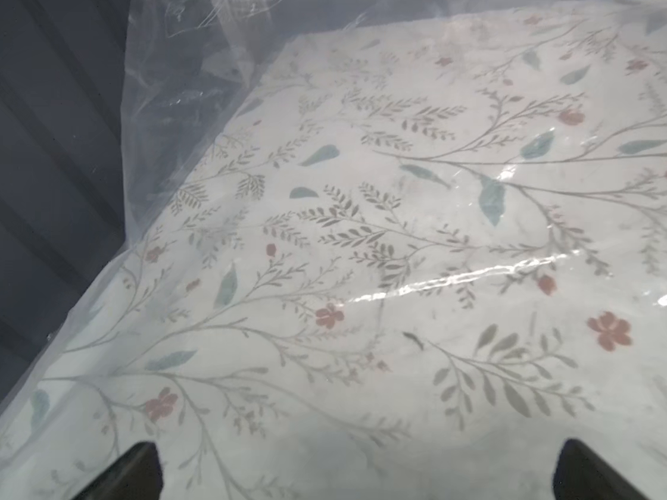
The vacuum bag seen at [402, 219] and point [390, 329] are 3 in apart.
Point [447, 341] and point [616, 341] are 3 in apart.
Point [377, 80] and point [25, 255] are 12 in apart.
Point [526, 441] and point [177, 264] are 8 in apart.
